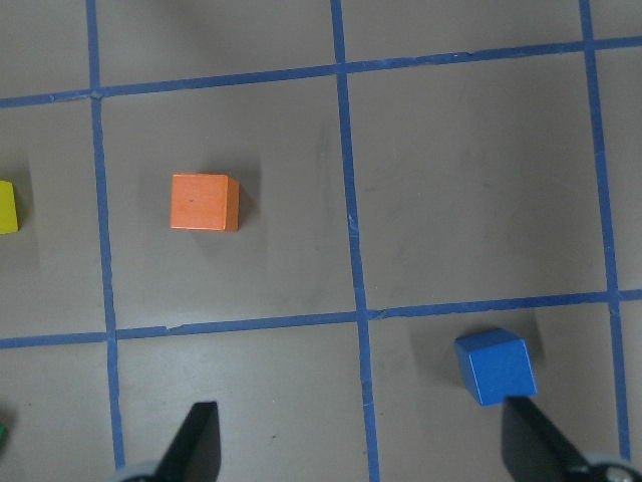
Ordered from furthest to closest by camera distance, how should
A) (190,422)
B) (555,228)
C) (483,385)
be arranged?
(555,228) → (483,385) → (190,422)

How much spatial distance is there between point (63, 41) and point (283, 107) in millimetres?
230

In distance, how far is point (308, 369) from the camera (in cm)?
44.8

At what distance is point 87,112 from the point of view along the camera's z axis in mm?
458

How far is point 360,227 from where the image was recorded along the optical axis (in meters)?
0.447

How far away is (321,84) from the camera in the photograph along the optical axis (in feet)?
1.475

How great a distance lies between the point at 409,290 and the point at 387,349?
2.39 inches

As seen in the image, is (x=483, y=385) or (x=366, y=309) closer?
(x=483, y=385)

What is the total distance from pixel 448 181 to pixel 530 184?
0.077m

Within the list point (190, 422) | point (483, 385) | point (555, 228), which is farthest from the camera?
point (555, 228)

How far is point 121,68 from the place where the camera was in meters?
0.456

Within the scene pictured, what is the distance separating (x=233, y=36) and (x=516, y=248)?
0.341 m

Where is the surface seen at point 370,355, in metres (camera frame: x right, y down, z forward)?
(0.042, 0.113, 0.446)

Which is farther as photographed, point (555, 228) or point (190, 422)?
point (555, 228)

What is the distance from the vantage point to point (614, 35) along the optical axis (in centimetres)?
43.9

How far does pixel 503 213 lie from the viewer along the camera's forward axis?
443 mm

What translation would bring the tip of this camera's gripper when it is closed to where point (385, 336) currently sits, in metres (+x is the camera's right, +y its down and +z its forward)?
(0.046, 0.035, 0.286)

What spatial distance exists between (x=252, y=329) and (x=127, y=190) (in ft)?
0.602

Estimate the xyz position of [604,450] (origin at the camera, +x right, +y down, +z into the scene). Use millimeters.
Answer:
(263, 202, 437)

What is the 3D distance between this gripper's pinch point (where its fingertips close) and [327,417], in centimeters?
30.8

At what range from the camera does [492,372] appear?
1.289ft

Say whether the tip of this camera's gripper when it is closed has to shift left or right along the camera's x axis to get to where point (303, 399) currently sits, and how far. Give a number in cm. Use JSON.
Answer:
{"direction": "left", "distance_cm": 3.3}

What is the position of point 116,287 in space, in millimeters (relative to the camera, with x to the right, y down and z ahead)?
(-206, 49, 455)

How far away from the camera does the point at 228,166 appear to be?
1.484 ft

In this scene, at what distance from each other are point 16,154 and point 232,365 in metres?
0.300

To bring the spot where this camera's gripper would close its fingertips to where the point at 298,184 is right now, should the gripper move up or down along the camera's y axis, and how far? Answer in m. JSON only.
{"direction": "up", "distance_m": 0.112}
